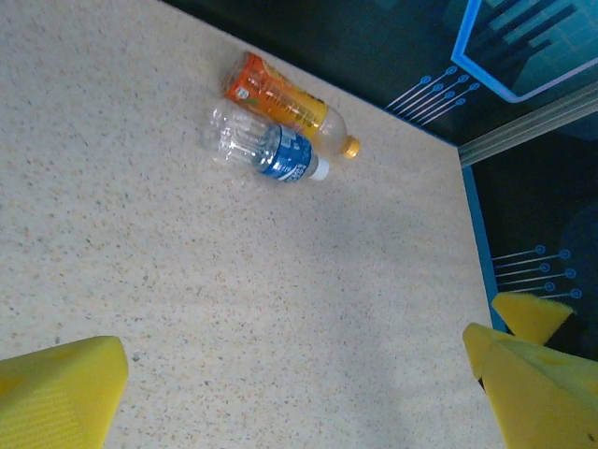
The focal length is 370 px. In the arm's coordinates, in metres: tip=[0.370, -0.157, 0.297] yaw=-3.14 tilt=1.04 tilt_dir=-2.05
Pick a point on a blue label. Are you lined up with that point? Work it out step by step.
Blue label: at (288, 155)
Going straight down, the gripper lands at: (95, 367)
Error right in the picture ≈ 0.145 m
Error up in the picture ≈ 0.234 m
Picture right, in the arm's axes = (cos(yaw), sin(yaw)) = (cos(-3.14), sin(-3.14)) = (-1.000, -0.002)
Picture up, in the arm's axes = (-sin(yaw), cos(yaw)) = (0.002, -1.000)
Move = error right × picture right + error up × picture up = 0.145 × (-1.000, -0.002) + 0.234 × (0.002, -1.000) = (-0.145, -0.234) m
New position = tip + move = (0.370, -0.157) + (-0.145, -0.234) = (0.225, -0.391) m
Length of the move = √((-0.145)² + (-0.234)²) = 0.275 m
Lined up (within 0.02 m)? 0.275 ≥ 0.02, so no
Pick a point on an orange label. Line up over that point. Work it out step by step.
Orange label: at (280, 101)
Going straight down, the gripper lands at: (95, 367)
Error right in the picture ≈ 0.135 m
Error up in the picture ≈ 0.311 m
Picture right, in the arm's axes = (cos(yaw), sin(yaw)) = (cos(-3.14), sin(-3.14)) = (-1.000, -0.002)
Picture up, in the arm's axes = (-sin(yaw), cos(yaw)) = (0.002, -1.000)
Move = error right × picture right + error up × picture up = 0.135 × (-1.000, -0.002) + 0.311 × (0.002, -1.000) = (-0.134, -0.311) m
New position = tip + move = (0.370, -0.157) + (-0.134, -0.311) = (0.236, -0.468) m
Length of the move = √((-0.134)² + (-0.311)²) = 0.339 m
Lined up to begin with (within 0.02 m)? 0.339 ≥ 0.02, so no
